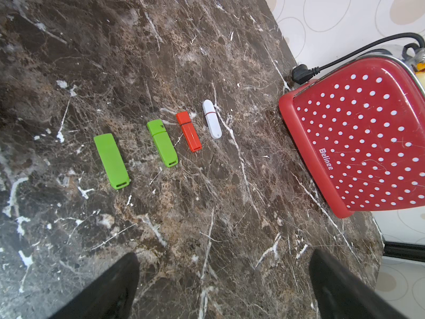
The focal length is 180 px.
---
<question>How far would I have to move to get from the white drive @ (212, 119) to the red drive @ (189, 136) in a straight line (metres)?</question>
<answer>Looks like 0.049 m.</answer>
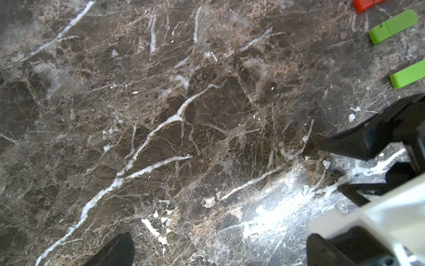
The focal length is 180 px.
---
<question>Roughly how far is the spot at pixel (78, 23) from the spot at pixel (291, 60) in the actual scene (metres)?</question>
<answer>I'd say 0.260 m.</answer>
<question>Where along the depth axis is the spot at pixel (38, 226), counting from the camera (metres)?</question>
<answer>The camera is 0.207 m from the spot at pixel (38, 226).</answer>
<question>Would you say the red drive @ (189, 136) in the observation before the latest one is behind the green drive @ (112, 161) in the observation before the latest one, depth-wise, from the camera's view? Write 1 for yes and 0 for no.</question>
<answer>1</answer>
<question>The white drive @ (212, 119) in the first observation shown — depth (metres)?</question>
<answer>It's about 0.278 m away.</answer>
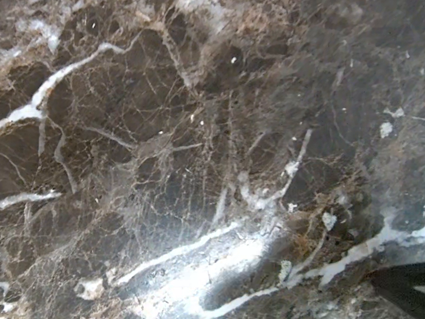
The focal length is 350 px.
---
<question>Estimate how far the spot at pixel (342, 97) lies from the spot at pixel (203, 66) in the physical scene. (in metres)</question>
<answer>Best guess: 0.089 m.</answer>
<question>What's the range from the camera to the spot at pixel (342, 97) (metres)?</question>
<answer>Roughly 0.244 m from the viewpoint.</answer>
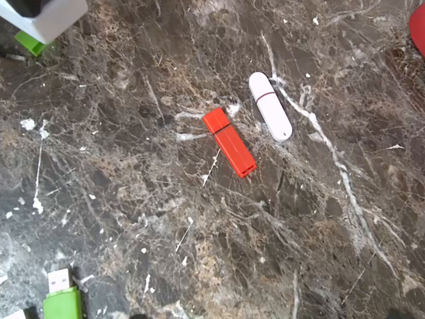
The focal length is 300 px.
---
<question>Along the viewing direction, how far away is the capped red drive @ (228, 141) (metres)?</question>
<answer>It's 0.235 m away.</answer>
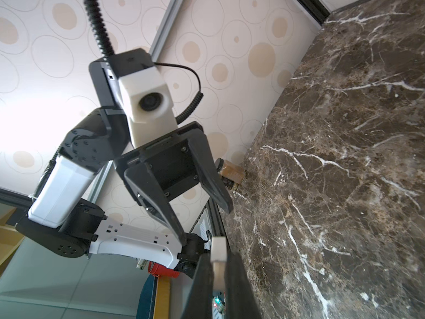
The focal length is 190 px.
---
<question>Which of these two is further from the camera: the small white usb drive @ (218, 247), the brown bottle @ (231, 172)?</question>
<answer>Farther: the brown bottle</answer>
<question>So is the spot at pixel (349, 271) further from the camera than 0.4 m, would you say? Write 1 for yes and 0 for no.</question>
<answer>0</answer>
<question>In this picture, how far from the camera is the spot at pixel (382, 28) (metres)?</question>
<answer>Looks like 0.373 m.</answer>
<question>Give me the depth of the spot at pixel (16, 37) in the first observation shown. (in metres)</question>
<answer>It's about 0.198 m away.</answer>
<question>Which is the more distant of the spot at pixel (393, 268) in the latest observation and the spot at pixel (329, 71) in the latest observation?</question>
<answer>Looks like the spot at pixel (329, 71) in the latest observation.</answer>
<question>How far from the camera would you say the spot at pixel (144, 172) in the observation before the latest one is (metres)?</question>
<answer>The camera is 0.237 m from the spot at pixel (144, 172) in the observation before the latest one.</answer>
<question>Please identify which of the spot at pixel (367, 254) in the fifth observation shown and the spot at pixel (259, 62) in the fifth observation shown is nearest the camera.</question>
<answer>Closer: the spot at pixel (367, 254) in the fifth observation shown</answer>
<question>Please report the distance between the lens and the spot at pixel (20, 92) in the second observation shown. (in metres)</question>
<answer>I'd say 0.217 m.</answer>
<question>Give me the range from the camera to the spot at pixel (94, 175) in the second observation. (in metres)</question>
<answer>Its depth is about 0.211 m.</answer>
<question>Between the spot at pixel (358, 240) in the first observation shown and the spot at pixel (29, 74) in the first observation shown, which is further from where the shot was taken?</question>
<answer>I'd go with the spot at pixel (358, 240) in the first observation shown.</answer>
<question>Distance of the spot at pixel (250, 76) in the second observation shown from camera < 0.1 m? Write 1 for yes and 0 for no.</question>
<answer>0</answer>
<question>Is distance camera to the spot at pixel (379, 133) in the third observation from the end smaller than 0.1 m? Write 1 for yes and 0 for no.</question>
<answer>0</answer>
